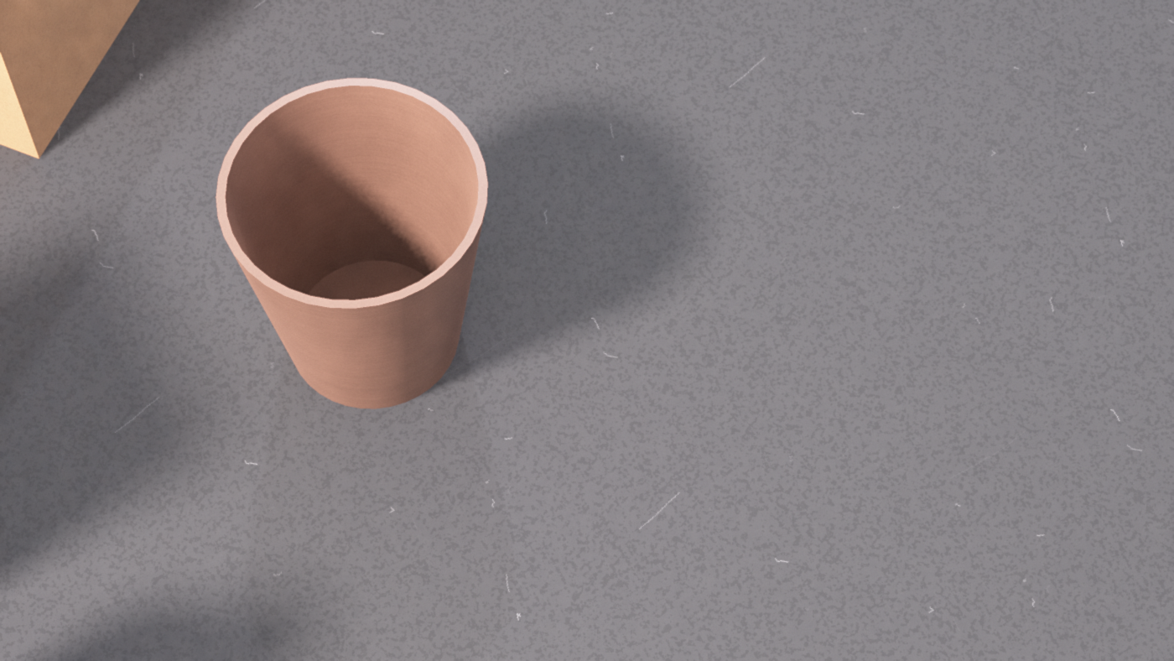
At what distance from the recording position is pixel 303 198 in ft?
2.72

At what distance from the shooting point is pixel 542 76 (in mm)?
915

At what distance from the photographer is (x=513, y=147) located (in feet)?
2.95

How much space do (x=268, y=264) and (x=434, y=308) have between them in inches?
3.01

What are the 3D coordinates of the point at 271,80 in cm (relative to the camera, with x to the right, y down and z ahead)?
(-12.3, -9.8, 91.4)

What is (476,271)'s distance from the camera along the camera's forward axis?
87.3 centimetres

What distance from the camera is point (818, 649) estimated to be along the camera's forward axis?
802 millimetres

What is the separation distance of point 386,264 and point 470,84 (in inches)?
3.50

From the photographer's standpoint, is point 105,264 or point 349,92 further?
point 105,264

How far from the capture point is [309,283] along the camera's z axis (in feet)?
2.82

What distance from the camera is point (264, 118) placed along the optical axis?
0.79 metres

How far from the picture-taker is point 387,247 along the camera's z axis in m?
0.86

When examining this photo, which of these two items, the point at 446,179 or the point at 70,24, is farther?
the point at 70,24

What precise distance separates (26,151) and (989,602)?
39.8 centimetres

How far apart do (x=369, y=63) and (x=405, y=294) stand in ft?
0.62

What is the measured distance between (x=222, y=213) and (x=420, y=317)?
0.07 m

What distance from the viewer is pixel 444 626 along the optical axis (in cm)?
80.5

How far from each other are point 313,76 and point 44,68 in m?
0.10

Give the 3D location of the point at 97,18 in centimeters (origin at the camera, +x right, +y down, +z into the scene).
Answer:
(-18.8, -12.0, 90.1)

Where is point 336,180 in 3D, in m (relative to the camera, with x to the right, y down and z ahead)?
(-0.089, -0.053, 0.831)
